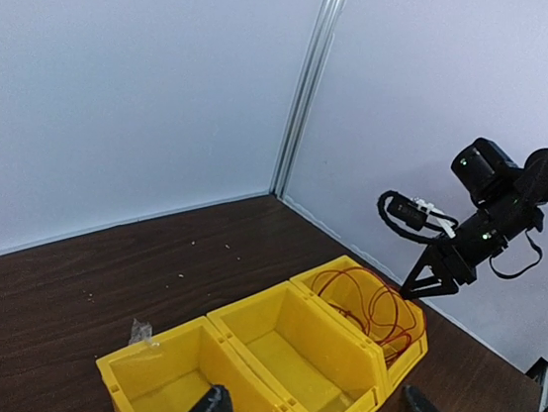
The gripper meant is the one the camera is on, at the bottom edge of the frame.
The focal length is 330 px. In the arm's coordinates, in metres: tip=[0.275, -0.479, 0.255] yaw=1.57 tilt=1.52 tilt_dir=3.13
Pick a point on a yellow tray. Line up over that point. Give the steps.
Yellow tray: at (325, 371)
Spot straight below the gripper: below the image
Offset right in the image ~ 0.078 m
Offset up in the image ~ 0.198 m
Image right, in the arm's axes = (cos(yaw), sin(yaw)) = (cos(1.57), sin(1.57)) = (0.001, 1.000)
Image up, in the arm's axes = (-sin(yaw), cos(yaw)) = (-1.000, 0.001)
Move = offset right * image right + offset up * image up = 0.078 * (0.001, 1.000) + 0.198 * (-1.000, 0.001) = (-0.198, 0.078) m
Target = tip + move = (0.275, -0.479) + (-0.198, 0.078) = (0.077, -0.401) m
Length of the move = sqrt((-0.198)**2 + 0.078**2) = 0.213 m
Lined up before moving (within 0.02 m)? 0.213 >= 0.02, so no
